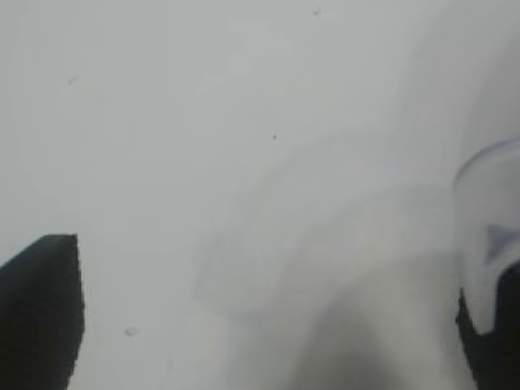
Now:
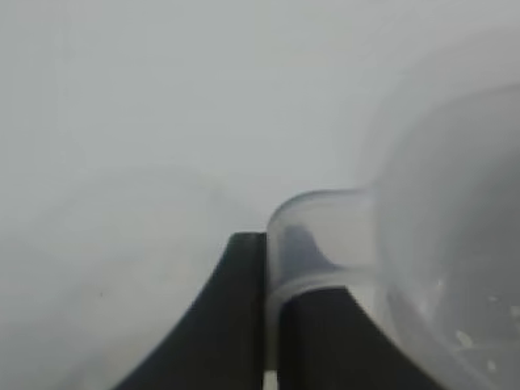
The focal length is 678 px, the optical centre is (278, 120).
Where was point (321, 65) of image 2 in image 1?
[343, 19]
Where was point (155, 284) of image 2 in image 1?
[193, 307]
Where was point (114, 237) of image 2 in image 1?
[144, 262]
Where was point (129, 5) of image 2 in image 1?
[132, 9]
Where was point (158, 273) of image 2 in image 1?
[194, 295]
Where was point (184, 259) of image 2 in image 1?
[221, 272]
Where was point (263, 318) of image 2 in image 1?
on the gripper
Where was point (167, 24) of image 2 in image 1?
[172, 18]
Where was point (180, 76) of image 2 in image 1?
[193, 71]
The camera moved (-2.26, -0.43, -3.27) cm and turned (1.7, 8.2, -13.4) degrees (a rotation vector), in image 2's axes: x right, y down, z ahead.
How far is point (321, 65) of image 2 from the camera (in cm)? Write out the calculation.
In image 1: (343, 19)
Lens distortion: small
Corrected for the turn = (343, 19) rotated by (-1.7, -8.2, 13.4) degrees = (266, 46)
Shift in x = 266 − 321 = -55 px
Pixels from centre = 266 − 278 = -12 px
Depth = (focal length × move right − pixels from centre × move ahead) ÷ shift = (678 × (-2.26) − (-12) × (-3.27)) ÷ (-55) = (-1532.28 − 39.24) ÷ (-55) = -1571.52 ÷ (-55) = 28.6 cm
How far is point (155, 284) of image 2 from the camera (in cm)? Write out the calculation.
In image 1: (193, 307)
Lens distortion: small
Corrected for the turn = (193, 307) rotated by (-1.7, -8.2, 13.4) degrees = (46, 298)
Shift in x = 46 − 155 = -109 px
Pixels from centre = 46 − 278 = -232 px
Depth = (focal length × move right − pixels from centre × move ahead) ÷ shift = (678 × (-2.26) − (-232) × (-3.27)) ÷ (-109) = (-1532.28 − 758.64) ÷ (-109) = -2290.92 ÷ (-109) = 21.0 cm
